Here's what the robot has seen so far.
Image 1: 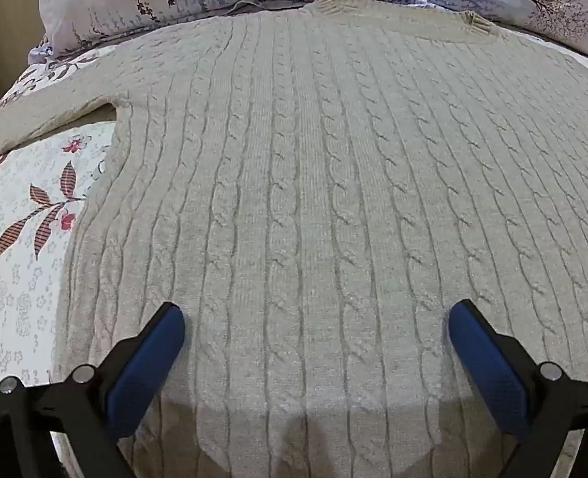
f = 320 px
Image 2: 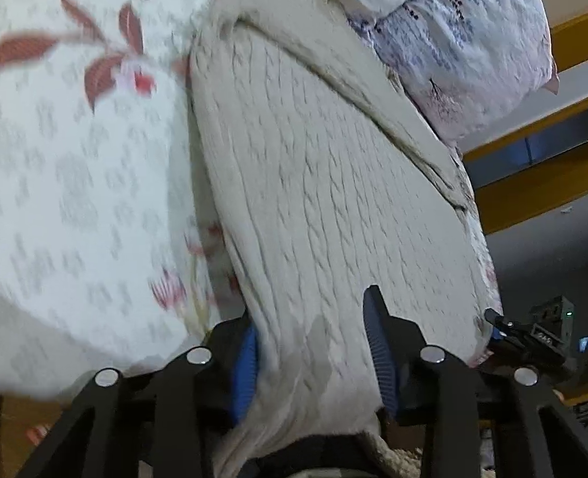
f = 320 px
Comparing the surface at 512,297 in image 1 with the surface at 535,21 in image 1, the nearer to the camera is the surface at 512,297 in image 1.
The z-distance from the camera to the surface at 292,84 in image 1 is 19.5 cm.
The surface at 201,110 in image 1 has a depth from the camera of 18.6 cm.
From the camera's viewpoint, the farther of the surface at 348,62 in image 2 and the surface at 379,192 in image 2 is the surface at 348,62 in image 2.
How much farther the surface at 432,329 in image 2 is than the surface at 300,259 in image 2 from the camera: 9.3 cm.
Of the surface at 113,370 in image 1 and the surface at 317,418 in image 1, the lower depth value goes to the surface at 113,370 in image 1.
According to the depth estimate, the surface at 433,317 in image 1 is 10.9 cm from the camera.
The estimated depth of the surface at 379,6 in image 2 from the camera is 34.7 cm.
